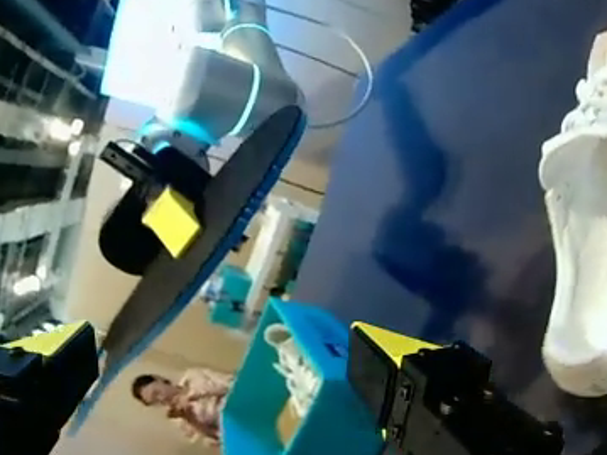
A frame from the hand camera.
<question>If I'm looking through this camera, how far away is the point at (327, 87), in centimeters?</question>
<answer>219.4 centimeters</answer>
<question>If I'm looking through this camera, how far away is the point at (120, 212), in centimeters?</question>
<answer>25.9 centimeters</answer>
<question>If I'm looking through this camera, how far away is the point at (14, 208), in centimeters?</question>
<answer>396.6 centimeters</answer>
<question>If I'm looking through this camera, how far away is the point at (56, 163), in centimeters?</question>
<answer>468.5 centimeters</answer>
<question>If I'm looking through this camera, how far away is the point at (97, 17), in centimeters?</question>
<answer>432.8 centimeters</answer>
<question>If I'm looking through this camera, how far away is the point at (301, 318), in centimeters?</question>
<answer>62.4 centimeters</answer>
